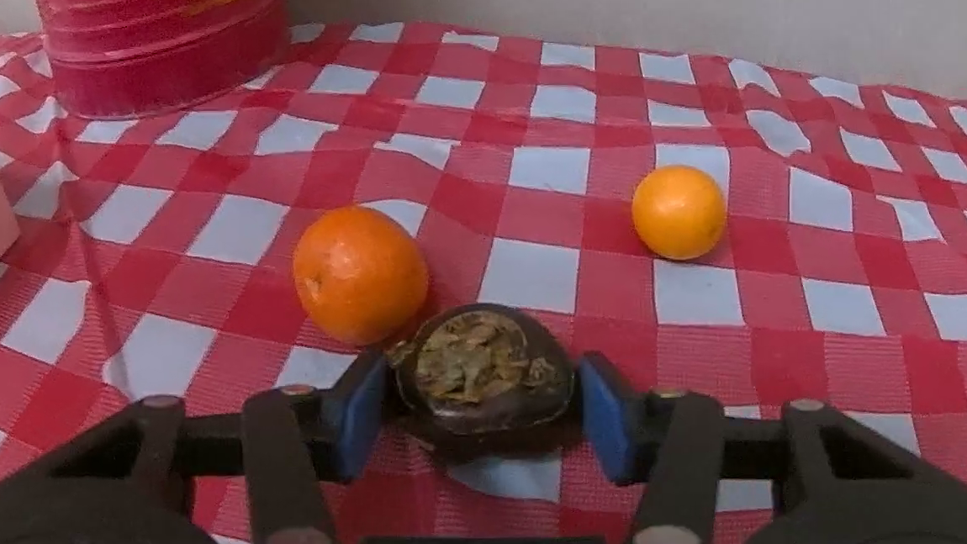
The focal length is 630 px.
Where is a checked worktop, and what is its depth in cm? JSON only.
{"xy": [837, 235], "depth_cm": 22.0}
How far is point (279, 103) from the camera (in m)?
0.288
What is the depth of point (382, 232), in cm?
16.7
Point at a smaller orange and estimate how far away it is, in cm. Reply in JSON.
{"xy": [679, 212], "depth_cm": 19.6}
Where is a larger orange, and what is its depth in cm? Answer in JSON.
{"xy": [362, 273], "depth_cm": 16.1}
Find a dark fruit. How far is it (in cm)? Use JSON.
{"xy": [484, 387], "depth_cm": 12.2}
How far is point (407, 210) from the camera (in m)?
0.224
